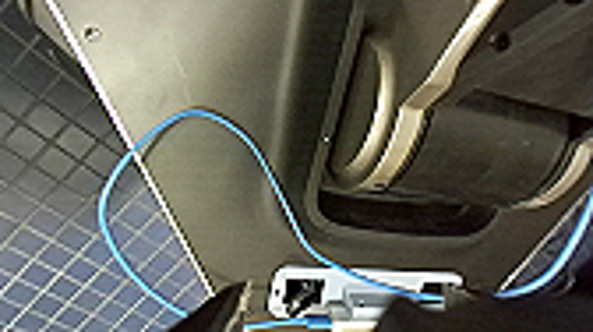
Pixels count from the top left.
Input: How far does point column 506, row 245 lie from the point of view of this shot (centimetres)? No need to be exact. Tell me briefly.
Output: About 38 centimeters from the camera.
Input: How far does point column 322, row 291 lie from the point of view of this shot (centimetres)? No need to be exact. Tell me briefly.
Output: About 32 centimeters from the camera.
Input: How far does point column 492, row 68 lie from the point of view of this shot (centimetres)? No need to be exact. Tell me briefly.
Output: About 16 centimeters from the camera.
Input: How far does point column 382, row 245 lie from the point of view of this shot (centimetres)? No need to be exact. Tell me briefly.
Output: About 33 centimeters from the camera.
Input: How far does point column 68, row 178 lie from the point of view of this shot (centimetres)? No need to be exact. Tell me briefly.
Output: About 55 centimeters from the camera.
Input: How far does point column 135, row 196 lie from the point of view of this shot (centimetres)? No need to be exact. Tell me briefly.
Output: About 59 centimeters from the camera.
Input: How far is point column 210, row 217 from where the picture was taken (centimetres)? No need to be exact. Tell me briefly.
Output: Somewhere near 28 centimeters.
Input: Estimate the real-world distance between point column 135, row 196 and point column 506, row 245. (in centimetres) No need to be exact. Tell me briefly.
Output: Around 59 centimeters, point to point.
